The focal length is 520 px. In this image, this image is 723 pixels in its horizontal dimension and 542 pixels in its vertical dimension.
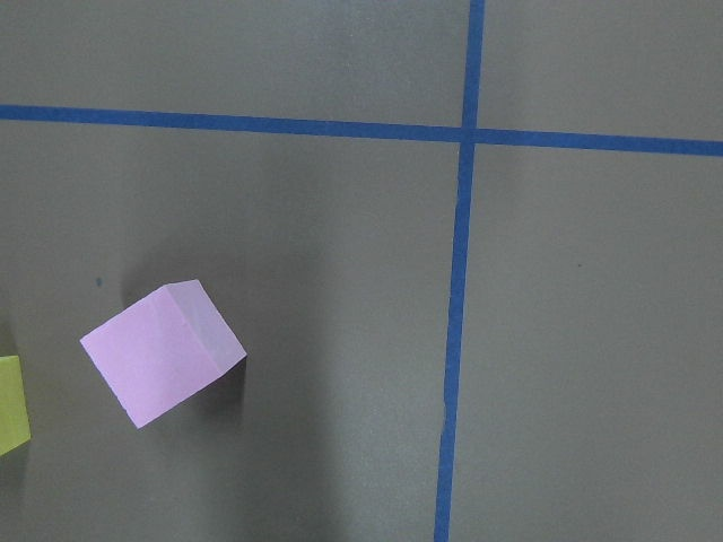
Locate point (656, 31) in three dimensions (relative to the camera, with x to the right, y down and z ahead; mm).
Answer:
(199, -161, 350)

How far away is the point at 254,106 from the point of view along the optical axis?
35.7 centimetres

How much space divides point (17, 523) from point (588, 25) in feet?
1.74

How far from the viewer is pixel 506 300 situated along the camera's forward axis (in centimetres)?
36.0

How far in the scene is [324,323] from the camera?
36.2 cm

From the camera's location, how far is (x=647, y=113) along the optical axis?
353 mm

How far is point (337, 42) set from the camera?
354 millimetres

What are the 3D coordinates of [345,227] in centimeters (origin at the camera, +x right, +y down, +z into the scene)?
(-1.2, -2.9, 35.9)

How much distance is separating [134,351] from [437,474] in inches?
8.58

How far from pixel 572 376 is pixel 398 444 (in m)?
0.13

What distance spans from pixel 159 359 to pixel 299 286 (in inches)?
4.07

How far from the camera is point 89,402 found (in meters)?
0.37

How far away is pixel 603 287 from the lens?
35.9 cm

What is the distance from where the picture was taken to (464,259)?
35.9 centimetres

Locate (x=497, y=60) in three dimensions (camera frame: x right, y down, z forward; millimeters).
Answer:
(92, -142, 353)

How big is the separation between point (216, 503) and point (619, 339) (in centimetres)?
30.5

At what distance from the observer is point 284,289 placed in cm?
36.2

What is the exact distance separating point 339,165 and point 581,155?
0.17 m
